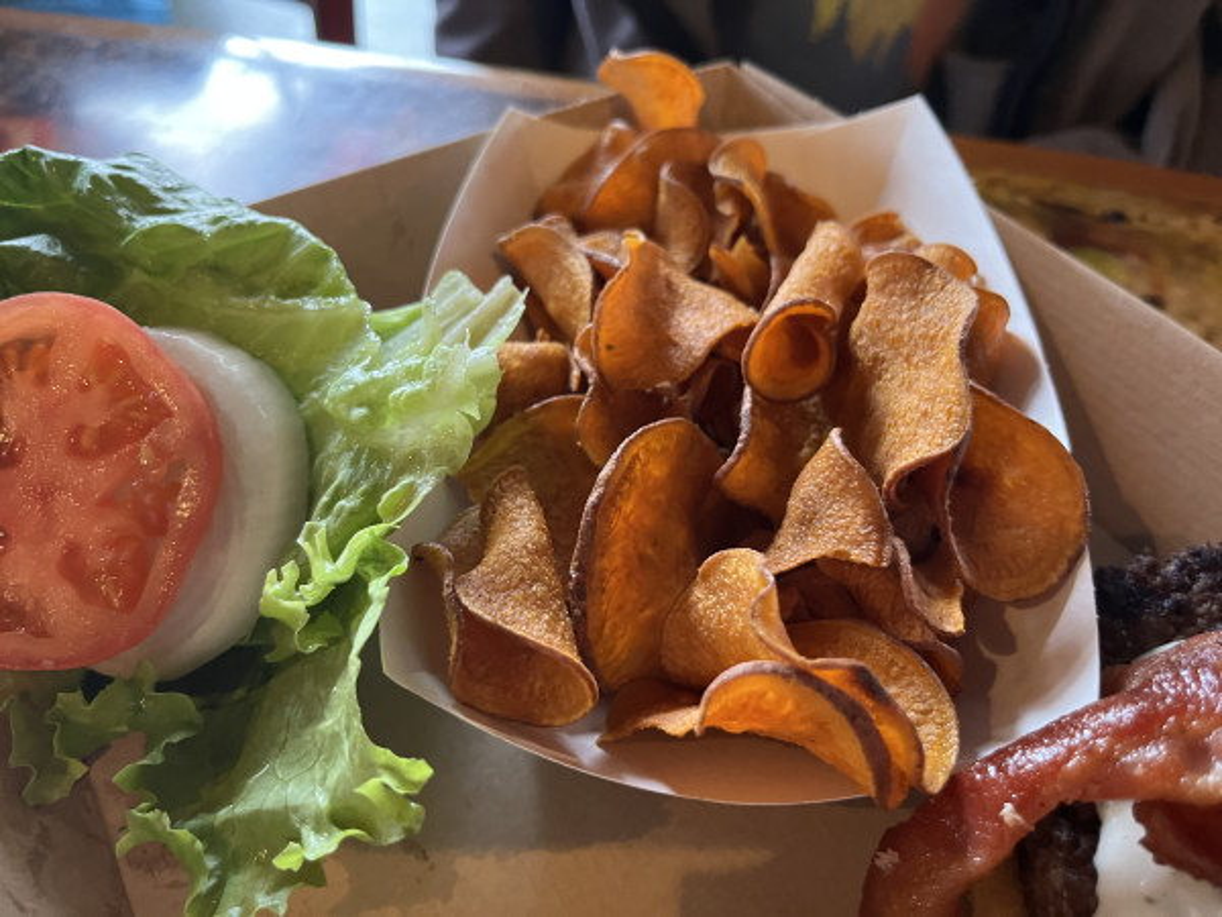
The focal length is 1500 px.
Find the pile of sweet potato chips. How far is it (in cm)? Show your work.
Pixel: (746, 463)
Endpoints: (605, 66), (886, 805)
Apparent size = sqrt((886 - 605)^2 + (805 - 66)^2) = 791 px
True size: about 16.4 cm
Depth = focal length * true size / apparent size = 1500 * 16.4 / 791 = 31.1 cm
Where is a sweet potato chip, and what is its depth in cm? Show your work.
Pixel: (640, 547)
Endpoints: (601, 683), (677, 418)
Apparent size = sqrt((677 - 601)^2 + (683 - 418)^2) = 276 px
True size: about 5.4 cm
Depth = focal length * true size / apparent size = 1500 * 5.4 / 276 = 29.3 cm
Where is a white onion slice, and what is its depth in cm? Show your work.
Pixel: (237, 508)
Endpoints: (196, 667), (257, 361)
Apparent size = sqrt((257 - 196)^2 + (667 - 361)^2) = 312 px
True size: about 6.3 cm
Depth = focal length * true size / apparent size = 1500 * 6.3 / 312 = 30.3 cm
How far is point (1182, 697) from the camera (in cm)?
28.0
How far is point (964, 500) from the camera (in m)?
0.320
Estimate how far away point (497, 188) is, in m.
0.396
